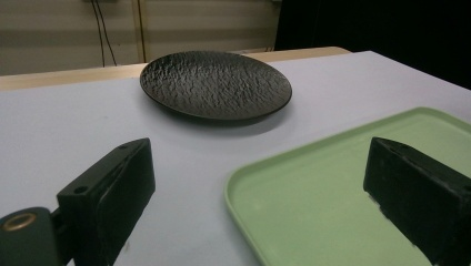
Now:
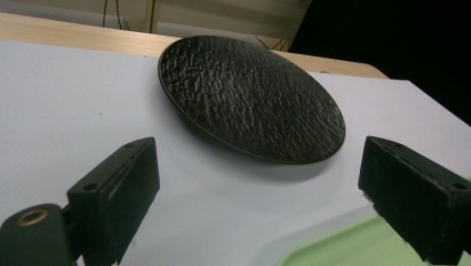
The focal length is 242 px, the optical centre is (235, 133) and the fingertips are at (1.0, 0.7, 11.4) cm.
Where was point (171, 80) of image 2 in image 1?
[151, 86]
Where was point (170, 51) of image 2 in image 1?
[148, 68]
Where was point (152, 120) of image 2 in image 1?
[142, 115]
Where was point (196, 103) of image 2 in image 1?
[171, 97]
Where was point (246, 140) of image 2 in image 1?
[209, 113]
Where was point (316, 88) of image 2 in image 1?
[270, 71]
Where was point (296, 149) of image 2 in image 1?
[249, 112]
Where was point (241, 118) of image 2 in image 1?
[207, 101]
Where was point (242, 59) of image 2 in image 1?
[207, 64]
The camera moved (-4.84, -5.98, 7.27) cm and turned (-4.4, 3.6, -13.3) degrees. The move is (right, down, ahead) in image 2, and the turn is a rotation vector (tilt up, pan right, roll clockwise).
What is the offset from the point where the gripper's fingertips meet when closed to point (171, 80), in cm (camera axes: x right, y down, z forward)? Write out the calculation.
In image 1: (151, 86)
Lens distortion: small
Without the rotation = (151, 86) rotated by (4.4, -3.6, 13.3) degrees = (148, 44)
Disparity in y = 44 - 80 = -36 px
Pixels from centre = 44 - 133 = -89 px
Depth = (focal length × move down - pixels from centre × move ahead) / disparity = (242 × (-5.98) - (-89) × 7.27) / (-36) = (-1447.16 - (-647.03)) / (-36) = -800.13 / (-36) = 22.2 cm
Right of the camera = (x - centre x) × depth / focal length = (171 - 235) × 22.2 / 242 = -5.9 cm
Down from the camera = (y - centre y) × depth / focal length = (80 - 133) × 22.2 / 242 = -4.9 cm
Offset = (right, down, depth) - fingertips = (-5.9, -4.9, 22.2) - (1.0, 0.7, 11.4) = (-6.9, -5.6, 10.8) cm
Between the fingers? no
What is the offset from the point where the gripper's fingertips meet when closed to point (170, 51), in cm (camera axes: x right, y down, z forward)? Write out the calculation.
In image 1: (148, 68)
Lens distortion: small
Without the rotation = (148, 68) rotated by (4.4, -3.6, 13.3) degrees = (148, 25)
Disparity in y = 25 - 51 = -26 px
Pixels from centre = 25 - 133 = -108 px
Depth = (focal length × move down - pixels from centre × move ahead) / disparity = (242 × (-5.98) - (-108) × 7.27) / (-26) = (-1447.16 - (-785.16)) / (-26) = -662 / (-26) = 25.5 cm
Right of the camera = (x - centre x) × depth / focal length = (170 - 235) × 25.5 / 242 = -6.8 cm
Down from the camera = (y - centre y) × depth / focal length = (51 - 133) × 25.5 / 242 = -8.6 cm
Offset = (right, down, depth) - fingertips = (-6.8, -8.6, 25.5) - (1.0, 0.7, 11.4) = (-7.8, -9.3, 14.1) cm
Between the fingers? no
